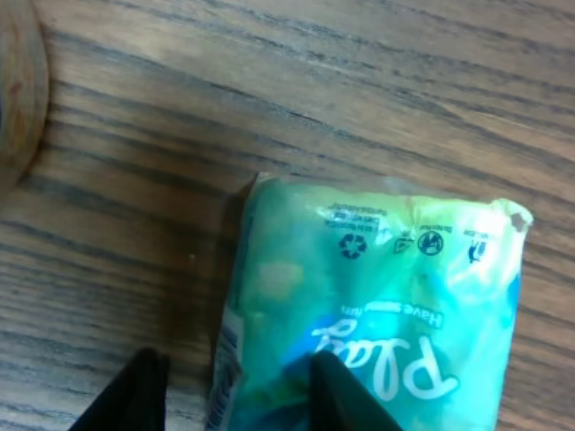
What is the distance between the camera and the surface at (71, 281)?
10 cm

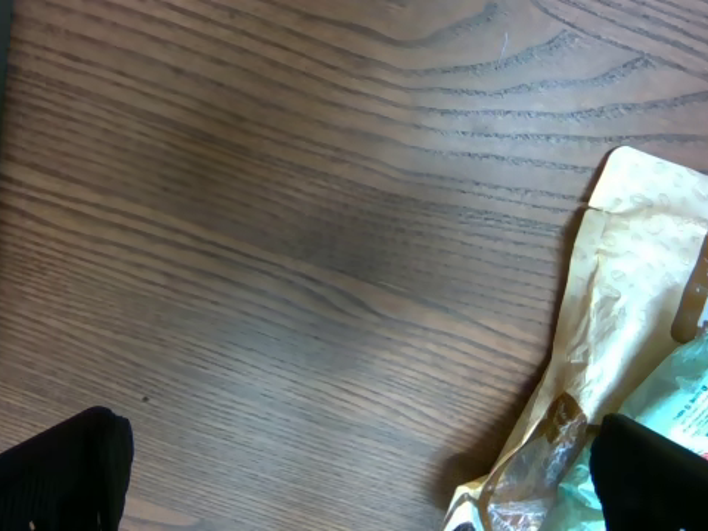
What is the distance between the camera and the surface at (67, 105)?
20 cm

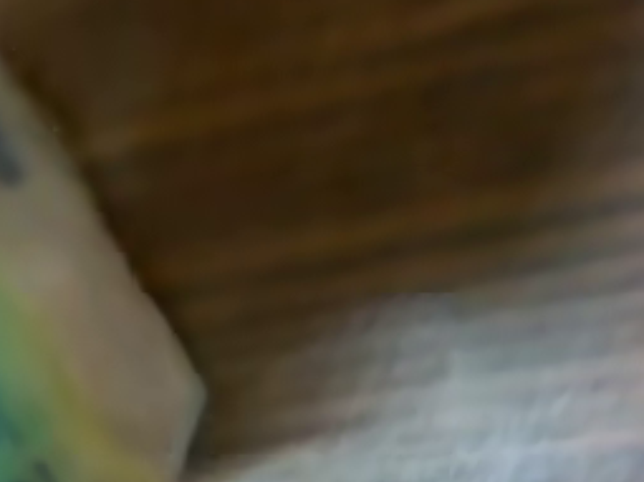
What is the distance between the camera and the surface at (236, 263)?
9 cm

